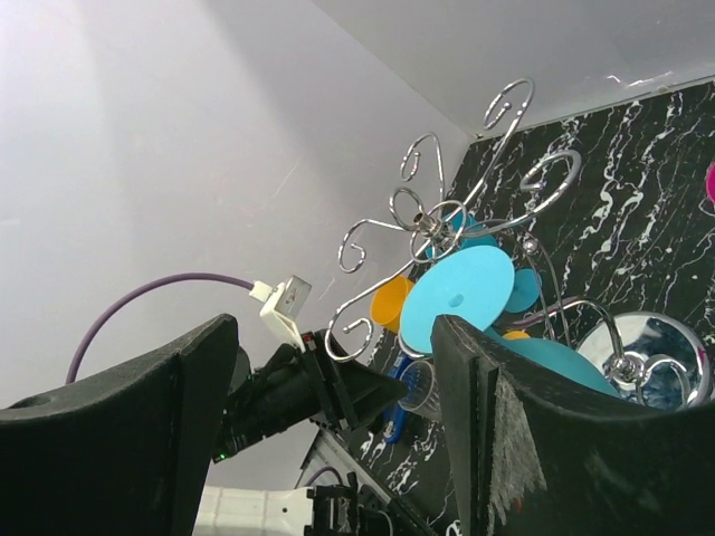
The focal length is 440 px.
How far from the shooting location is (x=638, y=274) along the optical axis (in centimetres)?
53.3

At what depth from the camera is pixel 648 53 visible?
2.037ft

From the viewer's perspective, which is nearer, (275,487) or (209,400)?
(209,400)

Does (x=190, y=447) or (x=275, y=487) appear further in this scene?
(x=275, y=487)

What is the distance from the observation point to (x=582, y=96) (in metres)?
0.744

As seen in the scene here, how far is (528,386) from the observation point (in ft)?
0.267

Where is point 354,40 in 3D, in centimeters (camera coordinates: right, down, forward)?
(-0.7, -46.8, 88.3)

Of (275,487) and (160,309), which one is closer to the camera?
(160,309)

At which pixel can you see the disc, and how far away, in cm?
[458, 295], 25.2 cm

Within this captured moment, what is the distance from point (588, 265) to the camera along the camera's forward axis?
0.598m

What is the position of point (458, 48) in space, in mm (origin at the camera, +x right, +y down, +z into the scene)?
(181, -403, 787)

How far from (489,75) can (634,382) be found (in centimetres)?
60.1

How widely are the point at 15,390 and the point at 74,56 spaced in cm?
53.3

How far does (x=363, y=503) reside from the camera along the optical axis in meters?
0.711

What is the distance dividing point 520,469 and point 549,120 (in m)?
0.867

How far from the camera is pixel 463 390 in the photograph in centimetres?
11.0

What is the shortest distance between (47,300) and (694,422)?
841 millimetres

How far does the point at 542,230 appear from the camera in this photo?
2.289ft
